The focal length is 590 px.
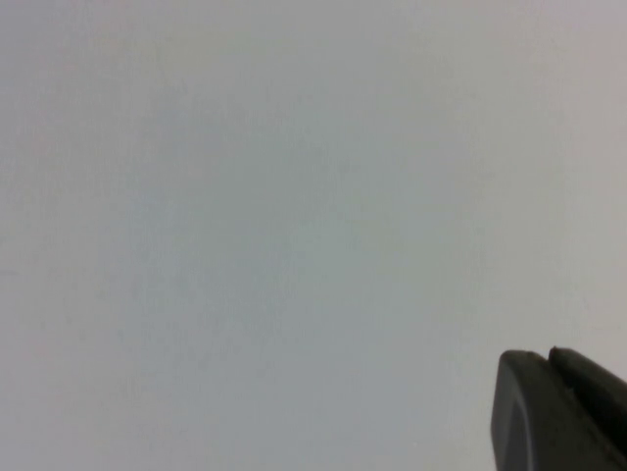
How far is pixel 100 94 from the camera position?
1.393ft

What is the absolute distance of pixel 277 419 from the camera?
45.0 cm

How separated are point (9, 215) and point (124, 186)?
0.280 ft

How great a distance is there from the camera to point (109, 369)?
44.5 cm

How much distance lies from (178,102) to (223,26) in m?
0.061

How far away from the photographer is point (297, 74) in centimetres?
42.6

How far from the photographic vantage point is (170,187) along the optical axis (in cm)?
43.3

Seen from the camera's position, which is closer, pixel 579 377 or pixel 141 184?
pixel 579 377

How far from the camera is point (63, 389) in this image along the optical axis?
447 millimetres

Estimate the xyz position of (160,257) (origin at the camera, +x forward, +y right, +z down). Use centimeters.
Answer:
(43.8, -11.4, 1.2)

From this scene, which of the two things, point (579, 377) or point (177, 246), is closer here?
point (579, 377)

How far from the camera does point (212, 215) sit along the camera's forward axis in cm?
43.6

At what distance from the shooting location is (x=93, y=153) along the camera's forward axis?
1.409 feet

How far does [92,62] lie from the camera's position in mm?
421

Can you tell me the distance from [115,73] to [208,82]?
0.214ft

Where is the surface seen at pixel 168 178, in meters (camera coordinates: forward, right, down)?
(0.432, -0.107, -0.046)

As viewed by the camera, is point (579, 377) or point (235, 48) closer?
point (579, 377)

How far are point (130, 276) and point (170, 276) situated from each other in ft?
0.096

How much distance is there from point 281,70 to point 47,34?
0.164 metres

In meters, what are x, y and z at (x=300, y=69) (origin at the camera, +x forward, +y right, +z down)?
(0.425, -0.011, -0.123)

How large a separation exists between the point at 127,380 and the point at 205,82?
0.740ft
